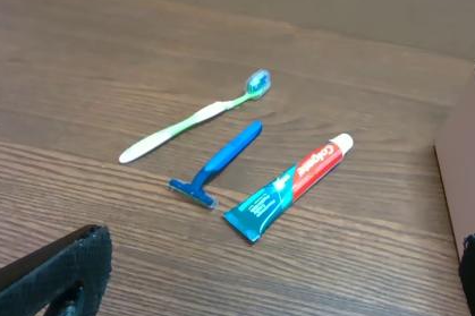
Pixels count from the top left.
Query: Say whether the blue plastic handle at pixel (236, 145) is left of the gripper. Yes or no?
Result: yes
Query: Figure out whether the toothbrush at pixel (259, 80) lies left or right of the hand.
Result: Going by the photo, left.
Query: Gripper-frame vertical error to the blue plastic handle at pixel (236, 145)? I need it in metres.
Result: The gripper should go 0.10 m down.
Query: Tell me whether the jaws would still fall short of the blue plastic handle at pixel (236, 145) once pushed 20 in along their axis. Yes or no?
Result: no
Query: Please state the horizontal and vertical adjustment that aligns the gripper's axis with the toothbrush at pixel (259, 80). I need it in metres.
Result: You'd move 0.03 m left and 0.07 m down.
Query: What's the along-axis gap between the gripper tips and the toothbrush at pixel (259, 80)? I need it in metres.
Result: 0.32 m forward.
